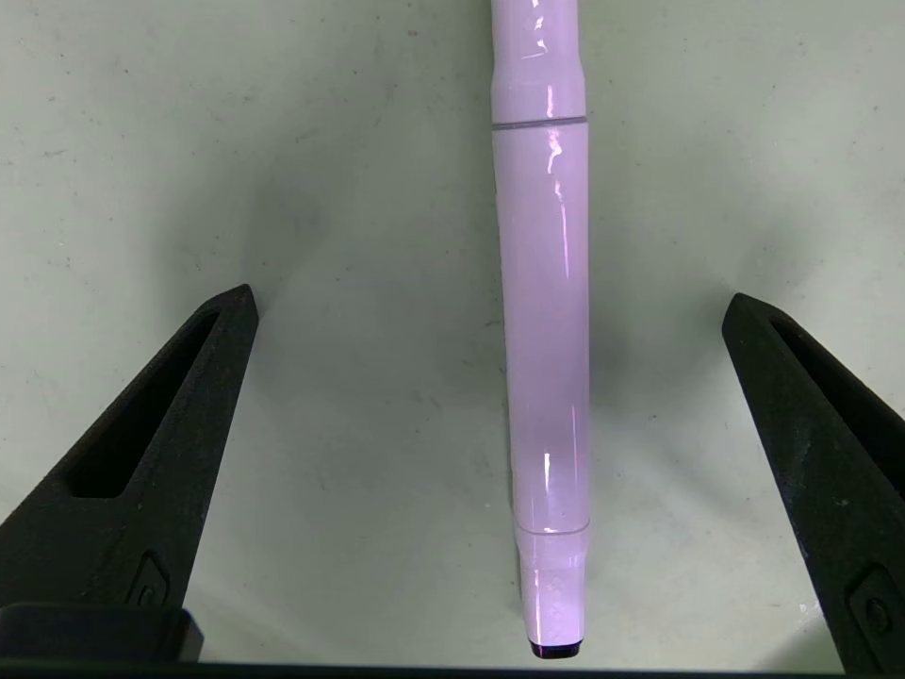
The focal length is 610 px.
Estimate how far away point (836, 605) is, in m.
0.081
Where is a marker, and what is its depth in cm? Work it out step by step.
Location: (541, 330)
Endpoints: (504, 329), (589, 328)
Size in the image = sqrt((589 - 504)^2 + (329 - 328)^2) = 85 px
Real size ≈ 1.5 cm
Depth = focal length * real size / size in the image = 610 * 1.5 / 85 = 10.8 cm
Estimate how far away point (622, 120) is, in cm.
9.9
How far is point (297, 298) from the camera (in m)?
0.110
